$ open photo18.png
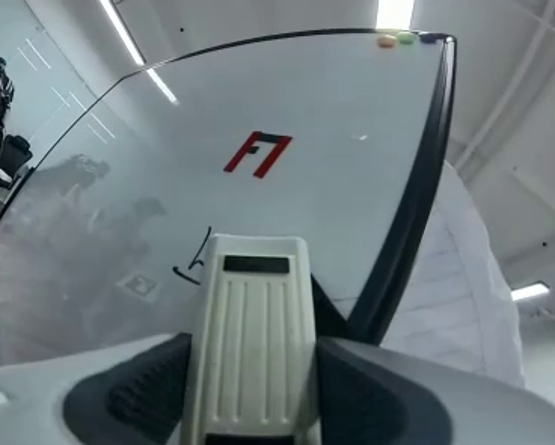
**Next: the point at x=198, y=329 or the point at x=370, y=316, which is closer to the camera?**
point at x=198, y=329

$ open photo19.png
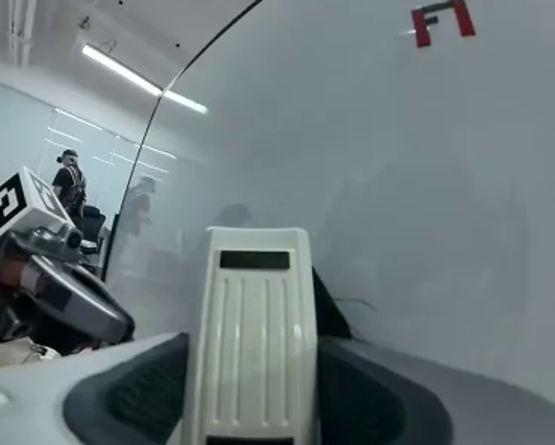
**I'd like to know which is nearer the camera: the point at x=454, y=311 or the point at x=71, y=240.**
point at x=454, y=311

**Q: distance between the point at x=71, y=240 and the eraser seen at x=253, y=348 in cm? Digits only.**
22.0

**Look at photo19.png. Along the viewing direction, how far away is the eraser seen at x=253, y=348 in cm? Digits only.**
8.7

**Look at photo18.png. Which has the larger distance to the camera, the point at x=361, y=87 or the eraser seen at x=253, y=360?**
point at x=361, y=87

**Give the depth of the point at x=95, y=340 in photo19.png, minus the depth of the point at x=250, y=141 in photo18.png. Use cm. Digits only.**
-9.7

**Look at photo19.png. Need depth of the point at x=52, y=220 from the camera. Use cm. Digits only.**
15.7

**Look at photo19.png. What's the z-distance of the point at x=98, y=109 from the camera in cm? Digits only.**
242.8

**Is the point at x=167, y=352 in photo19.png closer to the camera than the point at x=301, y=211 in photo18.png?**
yes

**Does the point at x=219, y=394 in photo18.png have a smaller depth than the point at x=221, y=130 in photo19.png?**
yes

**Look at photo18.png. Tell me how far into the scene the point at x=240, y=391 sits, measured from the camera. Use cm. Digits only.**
7.7

